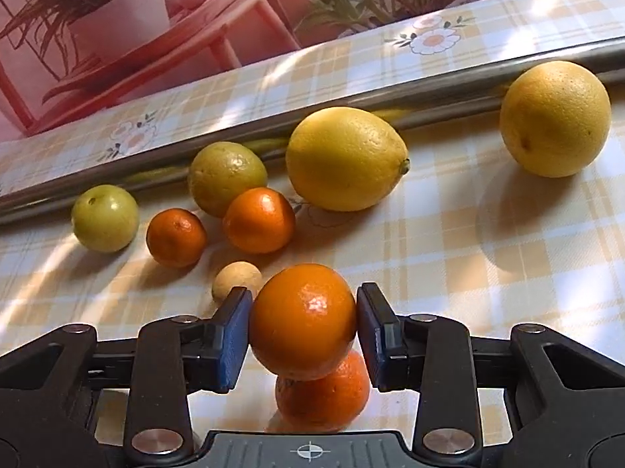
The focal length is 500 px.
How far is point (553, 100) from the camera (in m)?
0.20
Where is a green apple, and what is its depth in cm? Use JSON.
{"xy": [107, 212], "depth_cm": 30.2}
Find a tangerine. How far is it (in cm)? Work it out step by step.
Location: (177, 239)
Edges: (146, 237), (207, 237)
Apparent span = 207 − 146 = 61 px
Real span ≈ 3.6 cm
Depth = focal length × real span / apparent span = 500 × 3.6 / 61 = 29.5 cm
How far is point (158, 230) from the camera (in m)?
0.28
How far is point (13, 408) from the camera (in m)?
0.06
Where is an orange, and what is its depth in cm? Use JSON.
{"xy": [302, 317], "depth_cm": 12.4}
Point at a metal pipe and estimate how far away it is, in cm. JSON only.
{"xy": [460, 93], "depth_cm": 26.8}
